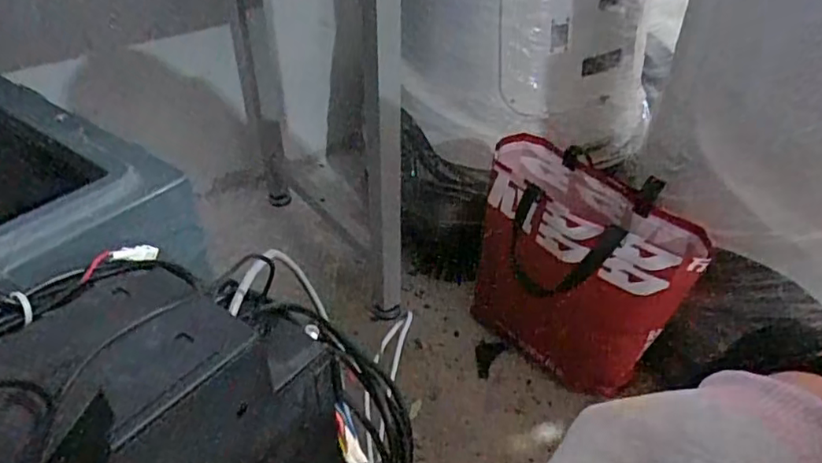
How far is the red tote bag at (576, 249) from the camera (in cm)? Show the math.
Endpoints: (496, 144), (695, 283)
Real size ~ 39.3 cm
Apparent size = sqrt((695 - 496)**2 + (283 - 144)**2) = 243 px
Focal length ~ 600 px
Depth = focal length * real size / apparent size = 600 * 39.3 / 243 = 97.0 cm
